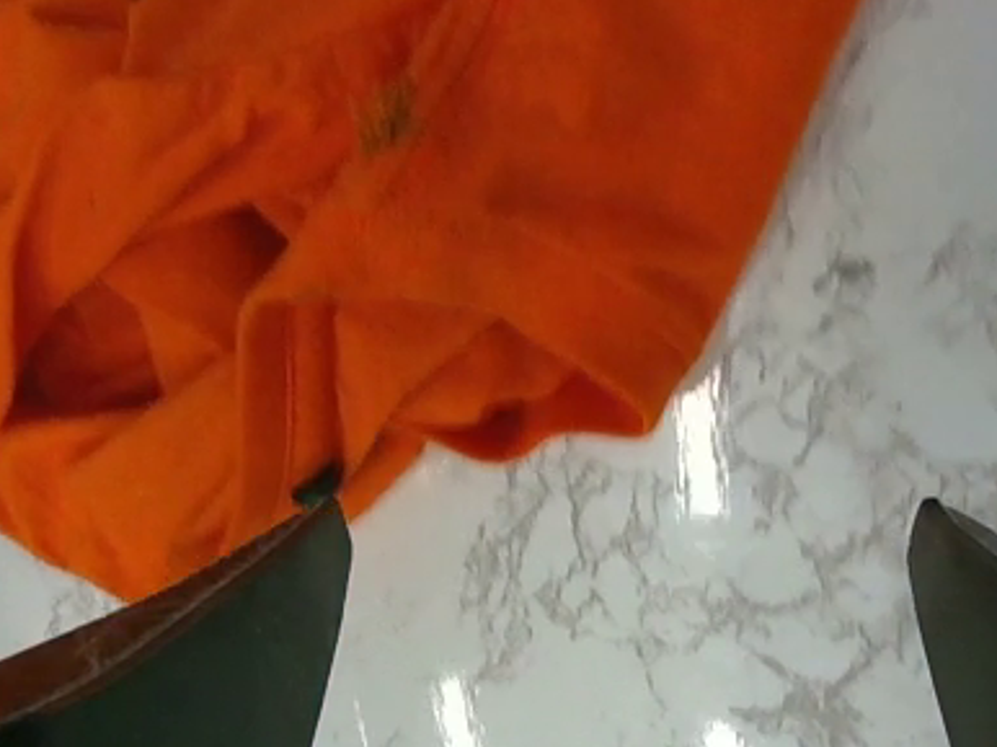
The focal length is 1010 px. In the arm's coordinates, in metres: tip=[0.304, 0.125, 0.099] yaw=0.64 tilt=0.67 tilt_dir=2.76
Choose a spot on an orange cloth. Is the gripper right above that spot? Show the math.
Orange cloth: pixel (360, 156)
Going straight down, the gripper lands at: (779, 373)
Gap right in the picture ≈ -0.071 m
Gap up in the picture ≈ 0.049 m
Picture right, in the arm's axes = (cos(yaw), sin(yaw)) = (cos(0.64), sin(0.64)) = (0.802, 0.597)
Picture up, in the arm's axes = (-sin(yaw), cos(yaw)) = (-0.597, 0.802)
Move = gap right * picture right + gap up * picture up = -0.071 * (0.802, 0.597) + 0.049 * (-0.597, 0.802) = (-0.086, -0.003) m
Goal = tip + move = (0.304, 0.125) + (-0.086, -0.003) = (0.218, 0.122) m
Length of the move = sqrt((-0.086)^2 + (-0.003)^2) = 0.086 m
Lined up (within 0.02 m)? 0.086 >= 0.02, so no
